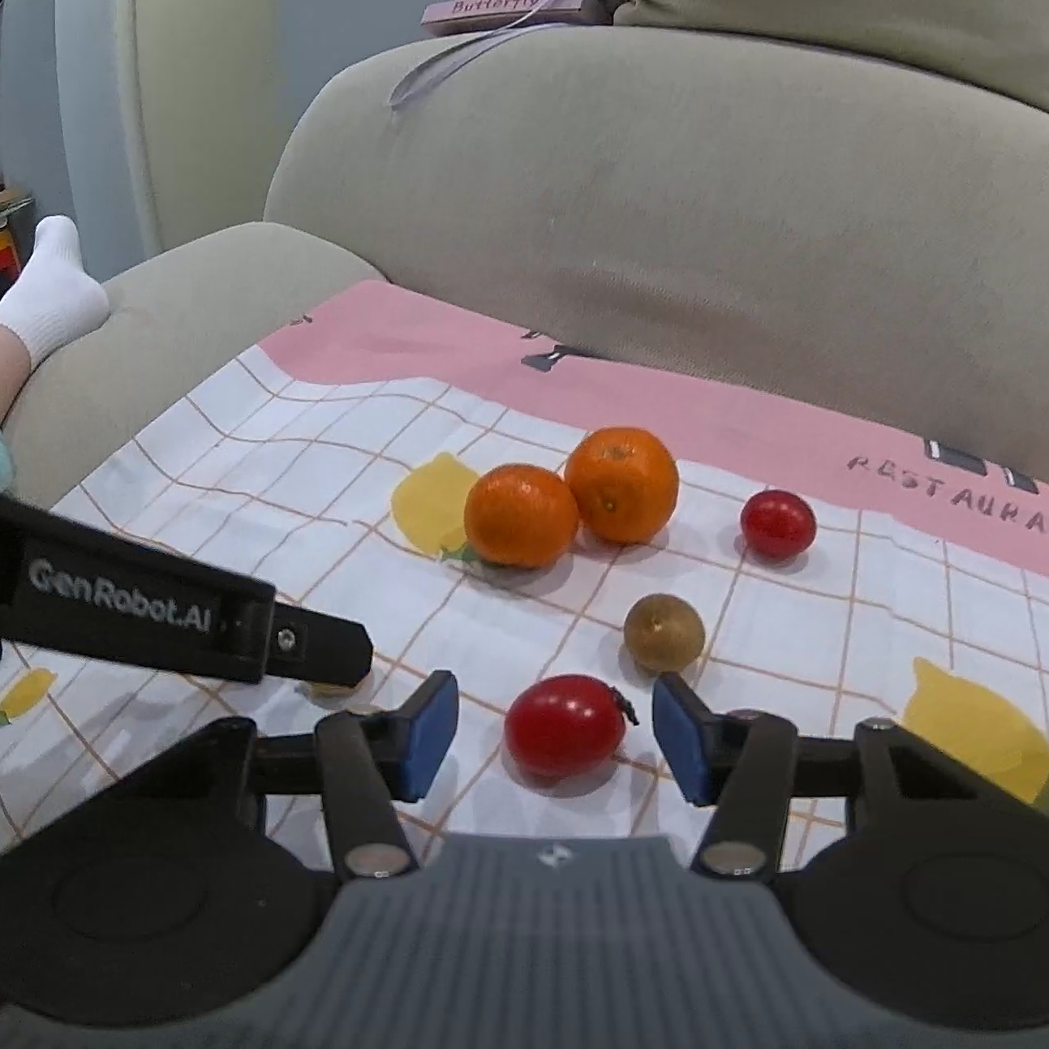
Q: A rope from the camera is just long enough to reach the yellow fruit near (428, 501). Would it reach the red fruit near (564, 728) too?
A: Yes.
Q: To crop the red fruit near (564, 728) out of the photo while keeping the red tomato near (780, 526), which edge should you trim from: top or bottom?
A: Bottom.
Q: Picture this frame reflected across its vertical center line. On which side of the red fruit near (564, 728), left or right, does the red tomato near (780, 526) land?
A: Left.
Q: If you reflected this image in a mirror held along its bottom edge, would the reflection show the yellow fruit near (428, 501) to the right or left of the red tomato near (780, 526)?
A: Left.
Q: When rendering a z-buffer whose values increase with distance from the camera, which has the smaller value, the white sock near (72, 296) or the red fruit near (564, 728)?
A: The red fruit.
